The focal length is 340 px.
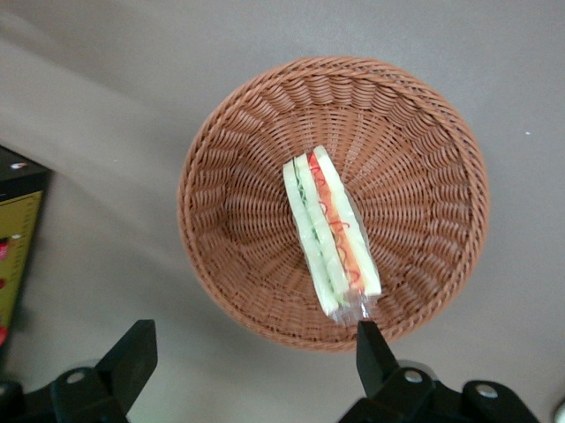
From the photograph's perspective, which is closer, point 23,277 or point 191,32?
point 191,32

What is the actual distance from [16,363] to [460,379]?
603mm

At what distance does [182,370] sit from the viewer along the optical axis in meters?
0.462

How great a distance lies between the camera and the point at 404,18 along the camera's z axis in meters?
0.316

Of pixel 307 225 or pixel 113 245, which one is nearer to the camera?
pixel 307 225

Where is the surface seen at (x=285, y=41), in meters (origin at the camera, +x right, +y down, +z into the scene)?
(0.001, -0.170, 0.331)

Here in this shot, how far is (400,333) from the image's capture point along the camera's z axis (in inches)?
13.72

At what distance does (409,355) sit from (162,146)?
0.383m

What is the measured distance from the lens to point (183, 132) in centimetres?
36.6

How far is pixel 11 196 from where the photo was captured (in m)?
0.348

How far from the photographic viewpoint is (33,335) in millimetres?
467

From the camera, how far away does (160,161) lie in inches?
14.90

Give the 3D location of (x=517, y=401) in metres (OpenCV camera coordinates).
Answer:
(0.063, 0.050, 0.093)

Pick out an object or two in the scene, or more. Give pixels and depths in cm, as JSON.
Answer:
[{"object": "basket", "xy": [230, 246], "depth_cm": 38.5}, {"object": "sandwich", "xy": [330, 233], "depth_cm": 28.5}]

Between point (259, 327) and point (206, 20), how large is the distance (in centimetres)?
31.6

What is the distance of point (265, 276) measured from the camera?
1.296 ft

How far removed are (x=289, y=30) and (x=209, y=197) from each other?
182 millimetres

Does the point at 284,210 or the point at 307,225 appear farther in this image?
the point at 284,210
